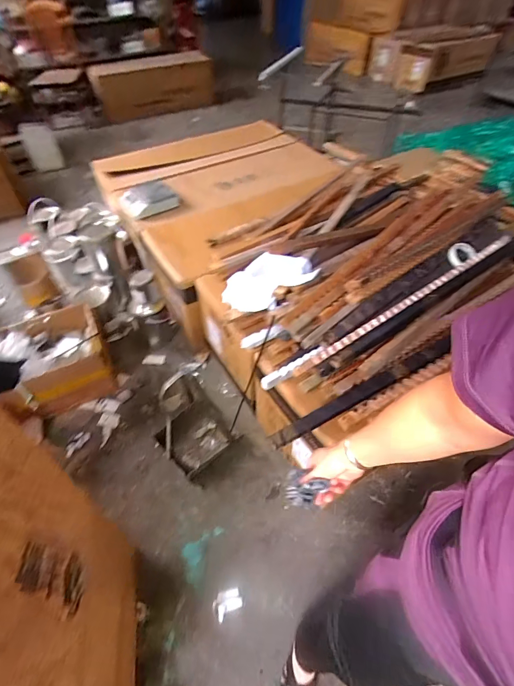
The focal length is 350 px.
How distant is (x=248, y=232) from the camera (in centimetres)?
142.8

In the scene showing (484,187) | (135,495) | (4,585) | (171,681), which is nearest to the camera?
(4,585)

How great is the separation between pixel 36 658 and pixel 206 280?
3.481 feet

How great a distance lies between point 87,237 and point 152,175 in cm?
73.0

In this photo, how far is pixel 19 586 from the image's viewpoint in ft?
1.65

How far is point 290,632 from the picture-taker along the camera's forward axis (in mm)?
963

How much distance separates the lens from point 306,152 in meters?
2.04

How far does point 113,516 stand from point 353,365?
37.84 inches

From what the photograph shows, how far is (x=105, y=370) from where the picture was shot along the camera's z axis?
4.510 feet

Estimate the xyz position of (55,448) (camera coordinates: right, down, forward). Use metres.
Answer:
(-0.760, 0.400, 1.298)

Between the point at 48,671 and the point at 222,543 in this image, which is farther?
the point at 222,543

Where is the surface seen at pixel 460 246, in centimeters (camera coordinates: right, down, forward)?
(70.4, -33.2, 124.4)

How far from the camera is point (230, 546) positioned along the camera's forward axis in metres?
1.07

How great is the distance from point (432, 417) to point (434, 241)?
3.472 ft

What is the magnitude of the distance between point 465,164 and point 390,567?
236.0 cm

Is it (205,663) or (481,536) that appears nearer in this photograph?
(481,536)

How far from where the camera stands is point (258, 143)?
7.372 ft

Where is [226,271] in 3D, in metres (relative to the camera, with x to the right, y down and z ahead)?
(-0.111, -0.256, 1.267)

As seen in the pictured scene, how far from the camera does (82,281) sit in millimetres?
1828

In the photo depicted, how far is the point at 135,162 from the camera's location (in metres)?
2.22

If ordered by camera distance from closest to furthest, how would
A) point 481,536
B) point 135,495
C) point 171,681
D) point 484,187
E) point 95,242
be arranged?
point 481,536, point 171,681, point 135,495, point 95,242, point 484,187

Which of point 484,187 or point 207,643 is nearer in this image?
point 207,643

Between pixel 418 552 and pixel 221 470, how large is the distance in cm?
99.3
